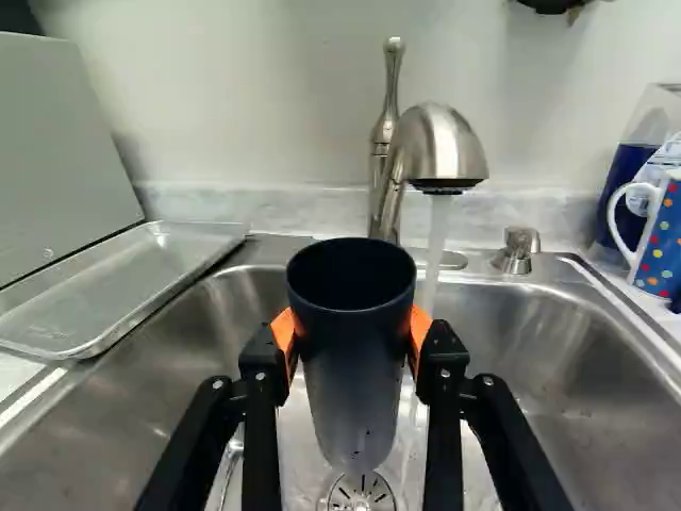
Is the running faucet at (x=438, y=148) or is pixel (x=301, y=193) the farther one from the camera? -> pixel (x=301, y=193)
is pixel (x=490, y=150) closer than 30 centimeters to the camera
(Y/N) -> N
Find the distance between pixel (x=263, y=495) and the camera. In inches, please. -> about 3 inches
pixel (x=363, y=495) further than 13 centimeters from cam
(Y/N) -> Y
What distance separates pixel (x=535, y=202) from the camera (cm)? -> about 41 centimeters
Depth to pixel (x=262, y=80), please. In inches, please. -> about 16 inches
